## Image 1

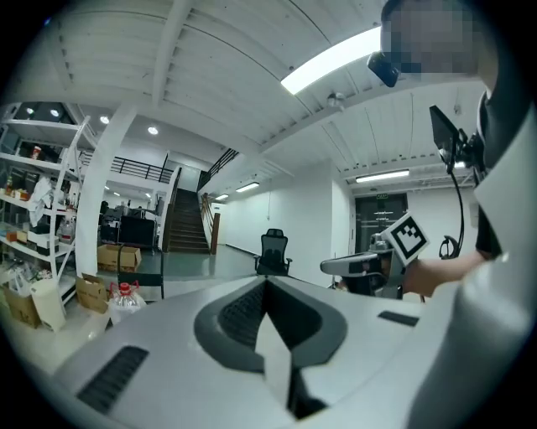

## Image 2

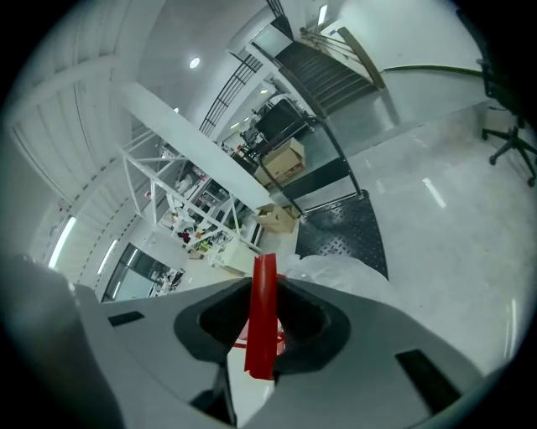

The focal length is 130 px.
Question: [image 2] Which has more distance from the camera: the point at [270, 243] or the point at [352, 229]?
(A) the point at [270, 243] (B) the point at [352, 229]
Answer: A

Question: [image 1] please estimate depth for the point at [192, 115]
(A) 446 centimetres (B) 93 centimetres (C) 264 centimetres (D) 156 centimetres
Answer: D

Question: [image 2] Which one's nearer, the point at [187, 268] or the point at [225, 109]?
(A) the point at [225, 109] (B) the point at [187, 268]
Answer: B

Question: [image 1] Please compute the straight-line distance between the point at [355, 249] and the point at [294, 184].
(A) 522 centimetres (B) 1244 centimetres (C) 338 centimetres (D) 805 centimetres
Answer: C

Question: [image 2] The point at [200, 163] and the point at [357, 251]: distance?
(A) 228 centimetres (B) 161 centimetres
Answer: B

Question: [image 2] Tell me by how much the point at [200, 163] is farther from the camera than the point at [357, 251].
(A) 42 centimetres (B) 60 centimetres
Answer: B

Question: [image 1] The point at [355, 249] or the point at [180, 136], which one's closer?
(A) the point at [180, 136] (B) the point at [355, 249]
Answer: B

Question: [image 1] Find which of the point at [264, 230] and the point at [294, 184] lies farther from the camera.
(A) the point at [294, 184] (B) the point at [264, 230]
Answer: B

